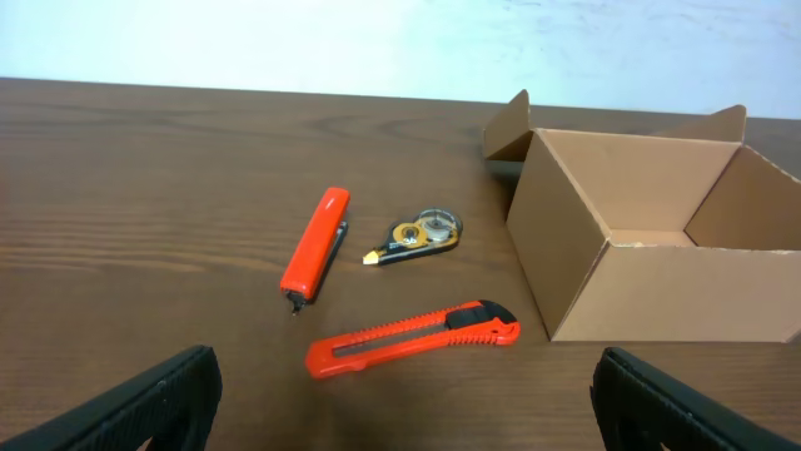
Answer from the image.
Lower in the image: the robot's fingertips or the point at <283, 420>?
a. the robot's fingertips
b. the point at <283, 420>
b

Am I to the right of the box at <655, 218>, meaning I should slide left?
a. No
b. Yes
a

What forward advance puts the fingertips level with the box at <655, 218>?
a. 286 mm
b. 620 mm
a

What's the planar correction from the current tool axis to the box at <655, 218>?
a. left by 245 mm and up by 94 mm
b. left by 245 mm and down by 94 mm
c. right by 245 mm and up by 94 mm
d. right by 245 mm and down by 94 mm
d

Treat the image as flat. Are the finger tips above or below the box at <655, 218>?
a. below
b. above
a

